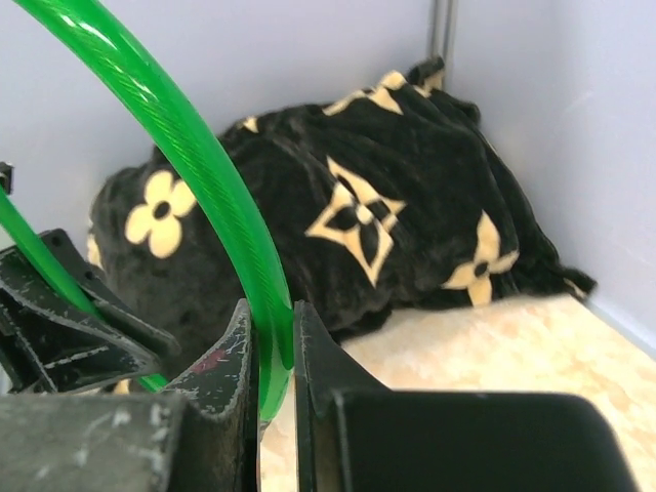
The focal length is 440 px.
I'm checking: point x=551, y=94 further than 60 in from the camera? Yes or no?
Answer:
no
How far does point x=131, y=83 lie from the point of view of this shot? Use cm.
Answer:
approximately 8.6 cm
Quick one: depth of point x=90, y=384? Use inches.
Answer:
approximately 10.7 in
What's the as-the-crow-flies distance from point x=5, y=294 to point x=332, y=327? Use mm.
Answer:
approximately 370 mm
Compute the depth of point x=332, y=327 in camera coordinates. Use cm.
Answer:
approximately 55.6 cm
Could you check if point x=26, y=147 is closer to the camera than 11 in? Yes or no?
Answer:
no
